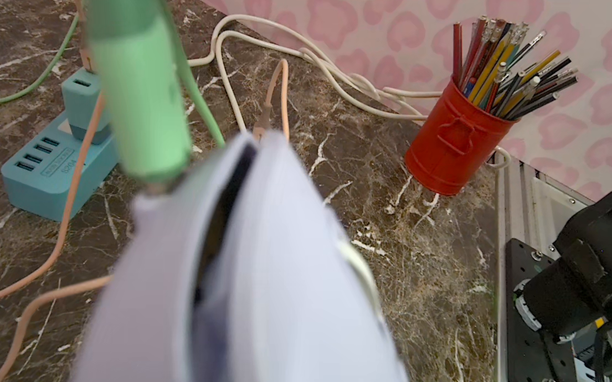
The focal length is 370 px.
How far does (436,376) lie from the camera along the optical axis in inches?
12.41

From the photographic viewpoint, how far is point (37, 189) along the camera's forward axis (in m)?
0.283

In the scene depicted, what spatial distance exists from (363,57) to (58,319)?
1.890 ft

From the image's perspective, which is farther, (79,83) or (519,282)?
(519,282)

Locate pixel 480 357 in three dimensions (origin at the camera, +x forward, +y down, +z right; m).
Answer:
(0.343, 0.152, 0.169)

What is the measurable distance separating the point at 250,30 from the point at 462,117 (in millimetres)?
376

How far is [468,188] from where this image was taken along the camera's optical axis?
53.5 cm

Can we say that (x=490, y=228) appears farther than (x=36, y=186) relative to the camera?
Yes

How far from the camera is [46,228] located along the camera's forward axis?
0.972 ft

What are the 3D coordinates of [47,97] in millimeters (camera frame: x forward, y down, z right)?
(391, -86, -260)

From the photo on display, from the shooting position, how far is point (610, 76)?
0.544 m

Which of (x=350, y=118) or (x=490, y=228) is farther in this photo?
(x=350, y=118)

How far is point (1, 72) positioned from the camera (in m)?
0.394

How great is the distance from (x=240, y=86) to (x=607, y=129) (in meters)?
0.556

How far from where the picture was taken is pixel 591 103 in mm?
568

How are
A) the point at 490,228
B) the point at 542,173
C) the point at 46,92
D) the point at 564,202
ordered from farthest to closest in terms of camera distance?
1. the point at 542,173
2. the point at 564,202
3. the point at 490,228
4. the point at 46,92

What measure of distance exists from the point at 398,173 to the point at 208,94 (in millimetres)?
262

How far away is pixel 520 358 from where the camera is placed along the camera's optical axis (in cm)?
34.6

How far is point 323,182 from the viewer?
1.444 feet

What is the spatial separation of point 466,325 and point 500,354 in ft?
0.132

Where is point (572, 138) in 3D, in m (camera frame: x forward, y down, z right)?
(0.600, -0.076, 0.428)

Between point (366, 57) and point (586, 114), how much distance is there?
13.95 inches

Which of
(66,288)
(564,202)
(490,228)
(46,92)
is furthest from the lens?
(564,202)
